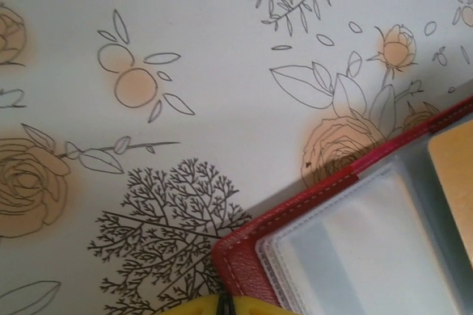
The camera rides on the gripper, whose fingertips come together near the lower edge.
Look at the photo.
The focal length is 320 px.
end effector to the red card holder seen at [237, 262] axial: 0.7 centimeters
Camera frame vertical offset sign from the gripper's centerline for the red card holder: up
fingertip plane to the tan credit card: 3.2 centimeters
